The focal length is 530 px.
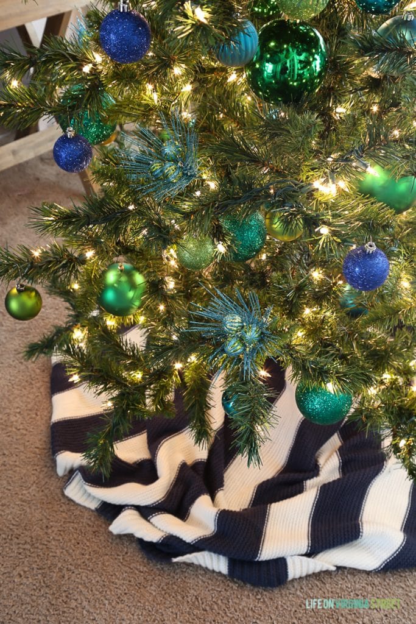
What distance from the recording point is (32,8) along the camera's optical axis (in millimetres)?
1262

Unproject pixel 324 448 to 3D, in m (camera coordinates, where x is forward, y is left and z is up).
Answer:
(1.05, -0.23, -0.27)

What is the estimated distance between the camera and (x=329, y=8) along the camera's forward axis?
682 millimetres

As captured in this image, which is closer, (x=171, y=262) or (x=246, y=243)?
(x=246, y=243)

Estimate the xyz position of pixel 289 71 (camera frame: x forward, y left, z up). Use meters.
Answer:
(0.60, -0.09, 0.27)

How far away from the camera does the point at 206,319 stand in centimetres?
72

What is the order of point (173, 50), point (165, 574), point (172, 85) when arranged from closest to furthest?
point (173, 50)
point (172, 85)
point (165, 574)

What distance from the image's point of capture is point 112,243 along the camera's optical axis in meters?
0.79

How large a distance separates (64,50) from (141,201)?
21cm

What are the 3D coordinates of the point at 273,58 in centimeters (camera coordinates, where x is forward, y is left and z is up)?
(60, -7, 28)

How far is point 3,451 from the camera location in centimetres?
107

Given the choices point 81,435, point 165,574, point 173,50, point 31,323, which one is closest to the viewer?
point 173,50

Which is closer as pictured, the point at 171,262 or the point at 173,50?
the point at 173,50

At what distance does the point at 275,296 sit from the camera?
77 centimetres

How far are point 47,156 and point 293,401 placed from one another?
4.66 feet

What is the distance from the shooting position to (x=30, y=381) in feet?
3.98

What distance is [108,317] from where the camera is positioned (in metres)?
0.93

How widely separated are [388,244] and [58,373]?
77cm

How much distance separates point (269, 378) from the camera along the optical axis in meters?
1.13

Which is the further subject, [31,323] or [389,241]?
[31,323]

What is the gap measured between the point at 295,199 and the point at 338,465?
58cm

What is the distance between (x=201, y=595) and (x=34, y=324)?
0.78m

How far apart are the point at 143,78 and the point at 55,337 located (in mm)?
507
